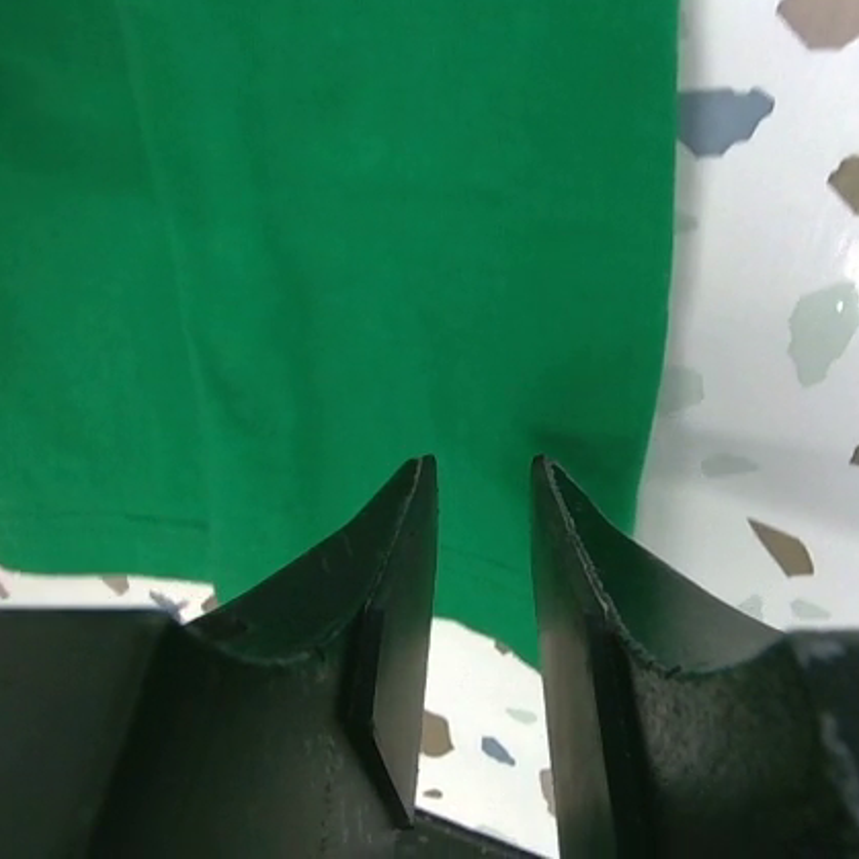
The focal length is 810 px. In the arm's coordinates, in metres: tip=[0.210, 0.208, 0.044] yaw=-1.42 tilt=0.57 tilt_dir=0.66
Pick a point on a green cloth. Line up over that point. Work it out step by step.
Green cloth: at (281, 167)
Where the gripper would land: (524, 410)
Offset right in the image ≈ -0.054 m
Offset up in the image ≈ 0.051 m
Image right, in the arm's axes = (cos(yaw), sin(yaw)) = (cos(-1.42), sin(-1.42)) = (0.150, -0.989)
Image up, in the arm's axes = (-sin(yaw), cos(yaw)) = (0.989, 0.150)
Move = offset right × image right + offset up × image up = -0.054 × (0.150, -0.989) + 0.051 × (0.989, 0.150) = (0.042, 0.061) m
Goal = tip + move = (0.210, 0.208) + (0.042, 0.061) = (0.252, 0.269) m
Length of the move = √(0.042² + 0.061²) = 0.074 m
Lined up already (within 0.02 m)? 0.074 ≥ 0.02, so no
